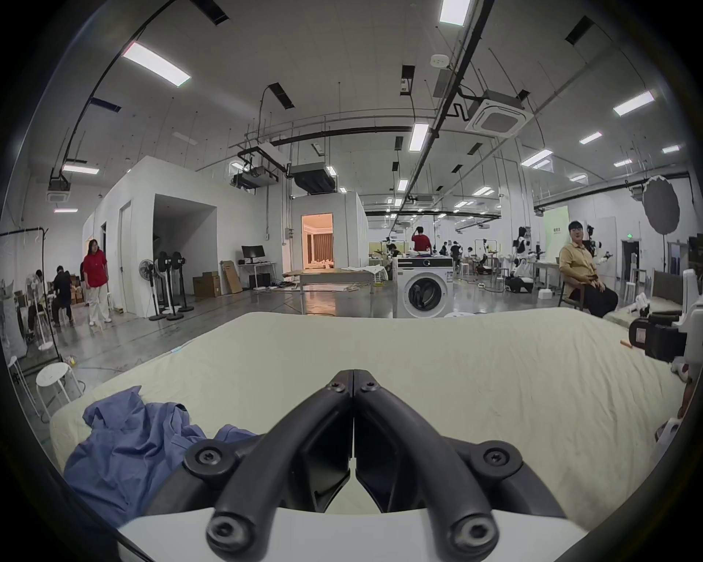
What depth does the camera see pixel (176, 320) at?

101.2 in

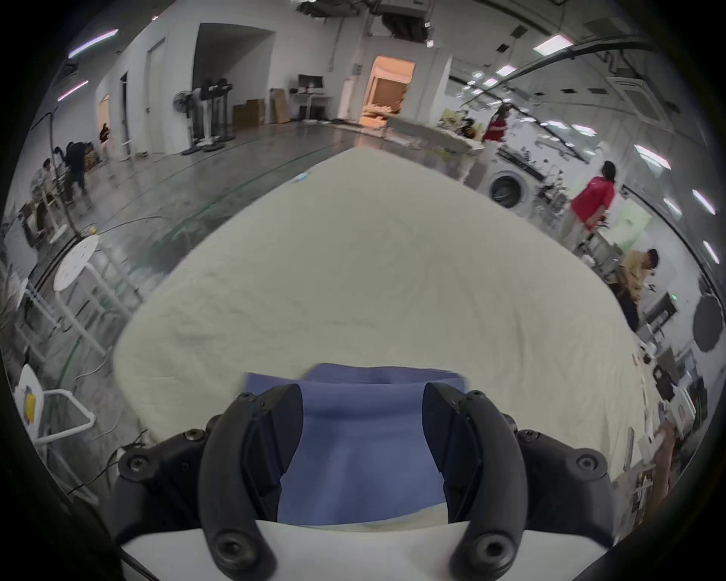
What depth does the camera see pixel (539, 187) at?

56.9 in

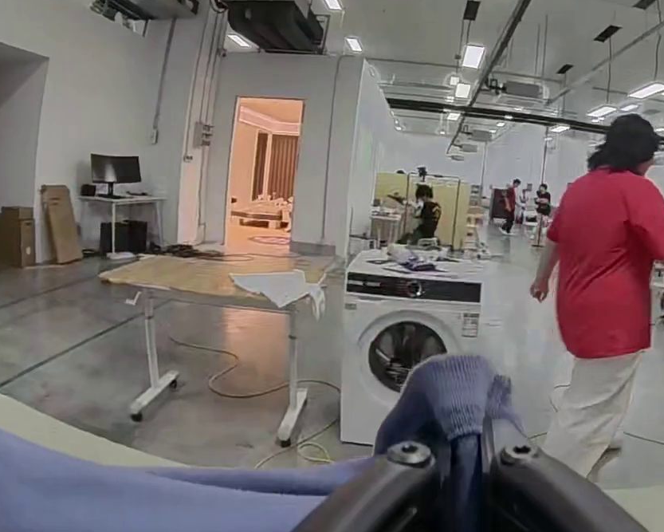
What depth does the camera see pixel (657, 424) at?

79.5 in

